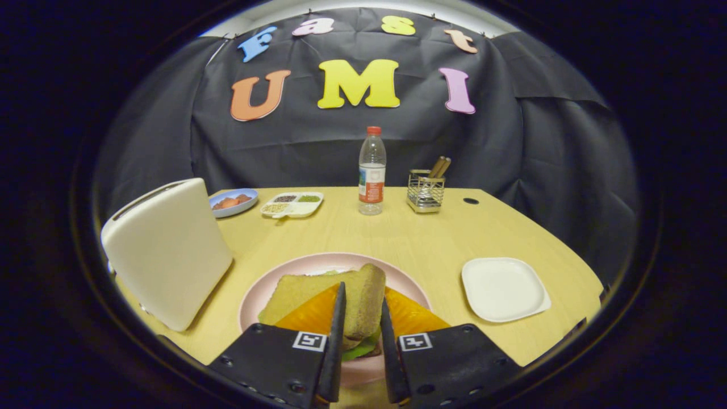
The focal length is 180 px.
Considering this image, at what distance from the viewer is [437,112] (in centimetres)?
67.9

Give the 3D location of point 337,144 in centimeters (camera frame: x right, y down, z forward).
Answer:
(-13.1, -30.6, 71.9)

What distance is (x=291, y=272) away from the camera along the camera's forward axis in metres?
0.221

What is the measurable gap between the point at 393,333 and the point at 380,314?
0.024 m

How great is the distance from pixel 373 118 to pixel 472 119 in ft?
1.593

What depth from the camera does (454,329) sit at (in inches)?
2.45

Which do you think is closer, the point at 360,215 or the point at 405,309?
the point at 405,309

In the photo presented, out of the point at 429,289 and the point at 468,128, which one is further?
the point at 468,128

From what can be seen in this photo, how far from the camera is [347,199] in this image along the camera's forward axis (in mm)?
560

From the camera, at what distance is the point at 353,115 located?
68.1cm

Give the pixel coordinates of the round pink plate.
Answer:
[255,295]

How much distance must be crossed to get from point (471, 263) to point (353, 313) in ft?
0.743

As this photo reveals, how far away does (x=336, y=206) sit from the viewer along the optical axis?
50.7cm

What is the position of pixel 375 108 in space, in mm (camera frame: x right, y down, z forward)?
(27, -488, 675)

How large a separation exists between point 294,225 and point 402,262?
257mm

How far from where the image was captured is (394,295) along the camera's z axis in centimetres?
11.6

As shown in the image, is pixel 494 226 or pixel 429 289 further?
pixel 494 226

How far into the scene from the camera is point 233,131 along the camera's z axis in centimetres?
61.6

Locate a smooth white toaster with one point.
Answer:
(168, 253)
